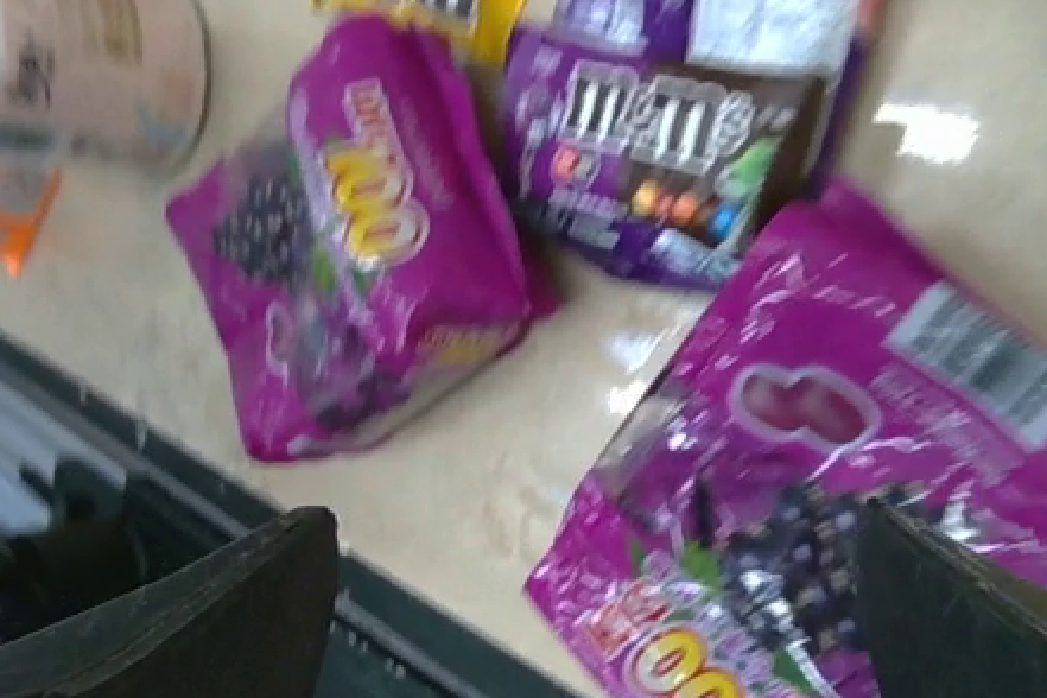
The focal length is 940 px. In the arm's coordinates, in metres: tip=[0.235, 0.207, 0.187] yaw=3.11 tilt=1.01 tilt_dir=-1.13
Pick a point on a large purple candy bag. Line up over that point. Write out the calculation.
Large purple candy bag: at (844, 376)
Spot straight below the gripper: (868, 469)
Gap right in the image ≈ -0.004 m
Gap up in the image ≈ 0.025 m
Image right, in the arm's axes = (cos(yaw), sin(yaw)) = (cos(3.11), sin(3.11)) = (-1.000, 0.032)
Image up, in the arm's axes = (-sin(yaw), cos(yaw)) = (-0.032, -1.000)
Move = gap right × image right + gap up × image up = -0.004 × (-1.000, 0.032) + 0.025 × (-0.032, -1.000) = (0.003, -0.025) m
Goal = tip + move = (0.235, 0.207) + (0.003, -0.025) = (0.238, 0.182) m
Distance to move = √(0.003² + (-0.025)²) = 0.025 m
Already lined up (within 0.02 m)? 0.025 ≥ 0.02, so no
